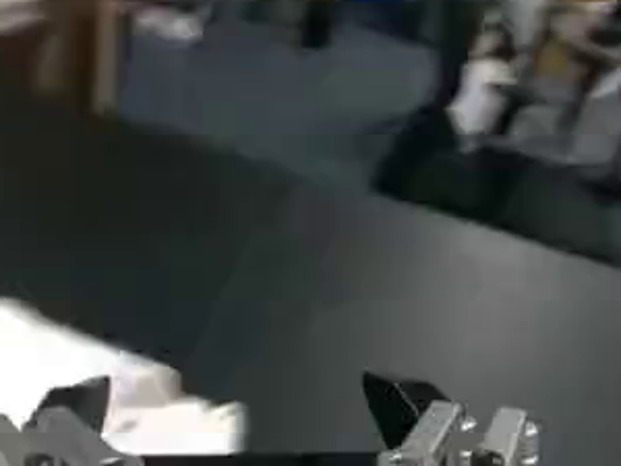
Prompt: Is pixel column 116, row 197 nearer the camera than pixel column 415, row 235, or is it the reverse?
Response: Pixel column 116, row 197

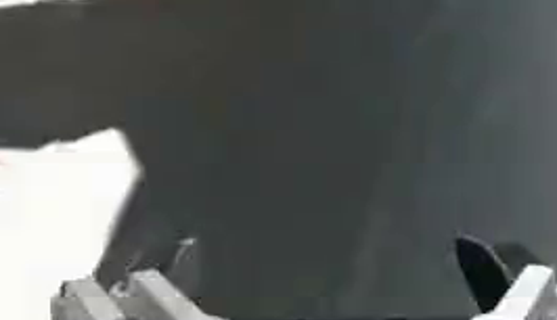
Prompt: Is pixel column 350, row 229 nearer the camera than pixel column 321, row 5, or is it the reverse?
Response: Pixel column 350, row 229

